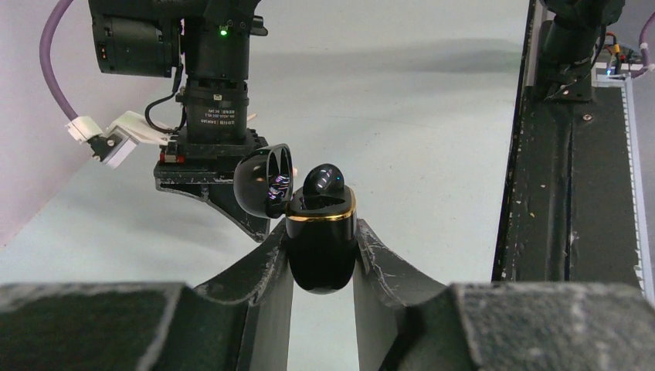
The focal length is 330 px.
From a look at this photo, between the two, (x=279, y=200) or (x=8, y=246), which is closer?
(x=279, y=200)

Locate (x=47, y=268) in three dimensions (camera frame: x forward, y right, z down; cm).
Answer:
(48.9, -41.9, 12.3)

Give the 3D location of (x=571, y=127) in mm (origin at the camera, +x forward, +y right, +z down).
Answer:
(438, 321, -78)

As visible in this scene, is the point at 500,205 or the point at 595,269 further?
the point at 500,205

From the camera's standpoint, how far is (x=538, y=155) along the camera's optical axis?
42.5cm

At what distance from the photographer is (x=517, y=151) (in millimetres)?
443

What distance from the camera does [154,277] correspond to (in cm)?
44.0

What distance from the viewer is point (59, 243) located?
515mm

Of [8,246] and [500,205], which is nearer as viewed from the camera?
[500,205]

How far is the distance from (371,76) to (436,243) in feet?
1.102

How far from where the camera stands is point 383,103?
21.49 inches

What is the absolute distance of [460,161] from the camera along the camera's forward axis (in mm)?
448

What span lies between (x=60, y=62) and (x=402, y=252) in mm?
655

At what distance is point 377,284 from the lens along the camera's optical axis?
8.1 cm

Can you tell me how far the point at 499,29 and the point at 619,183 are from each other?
1.169 feet

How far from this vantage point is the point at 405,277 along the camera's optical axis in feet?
0.262

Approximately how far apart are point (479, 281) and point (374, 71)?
403mm

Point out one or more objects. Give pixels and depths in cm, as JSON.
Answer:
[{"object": "open charging case", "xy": [320, 259], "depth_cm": 10.3}]
